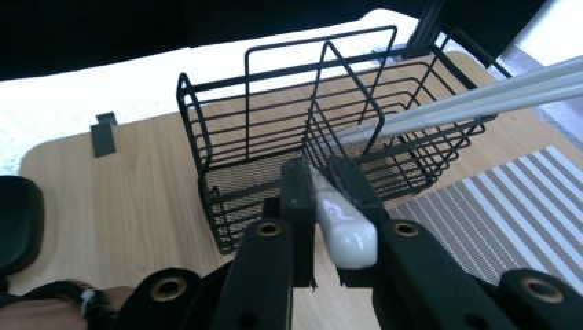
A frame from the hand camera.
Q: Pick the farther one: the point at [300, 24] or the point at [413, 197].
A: The point at [300, 24] is further away.
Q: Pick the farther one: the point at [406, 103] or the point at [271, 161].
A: The point at [406, 103] is further away.
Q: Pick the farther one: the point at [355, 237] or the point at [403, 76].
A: The point at [403, 76] is further away.
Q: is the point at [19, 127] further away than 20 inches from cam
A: Yes.
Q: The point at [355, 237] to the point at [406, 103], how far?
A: It's about 14.3 inches.
